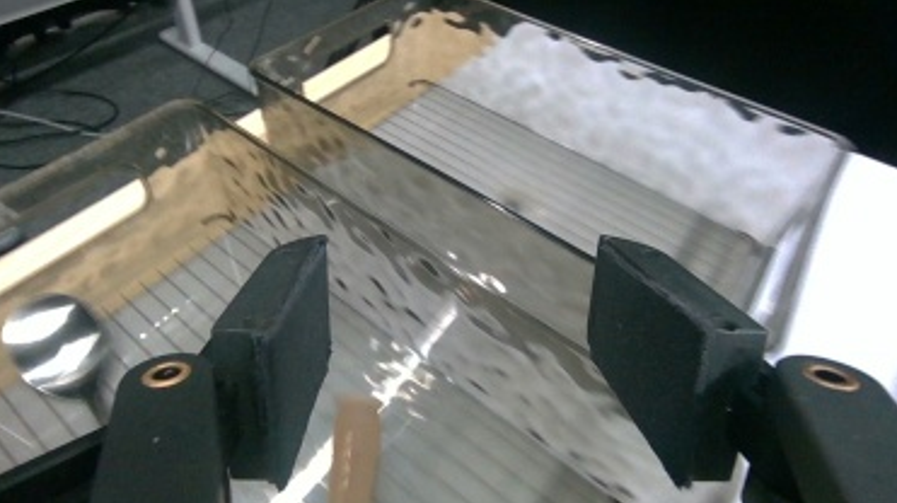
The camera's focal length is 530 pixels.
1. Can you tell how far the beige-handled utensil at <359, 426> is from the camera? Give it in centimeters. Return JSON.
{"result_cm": 22.1}
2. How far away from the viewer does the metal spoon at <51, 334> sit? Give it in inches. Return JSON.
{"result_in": 8.7}
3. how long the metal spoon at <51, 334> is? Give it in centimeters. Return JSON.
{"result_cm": 4.8}
